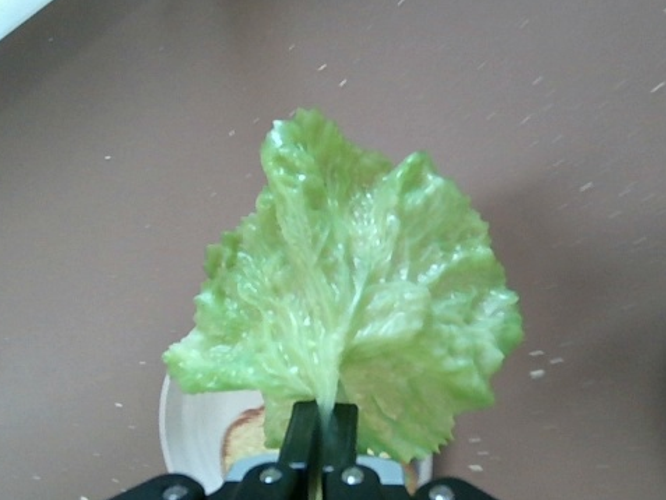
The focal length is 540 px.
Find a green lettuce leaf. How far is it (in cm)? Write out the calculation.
Location: (358, 292)
Opposite edges: (220, 241), (497, 368)
Size in the image = √((497 − 220)² + (368 − 241)²) = 305 px
Actual size ≈ 9.3 cm
Depth = focal length × actual size ÷ size in the image = 540 × 9.3 ÷ 305 = 16.5 cm
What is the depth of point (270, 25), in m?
0.386
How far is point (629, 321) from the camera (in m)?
0.324
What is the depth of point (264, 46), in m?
0.389
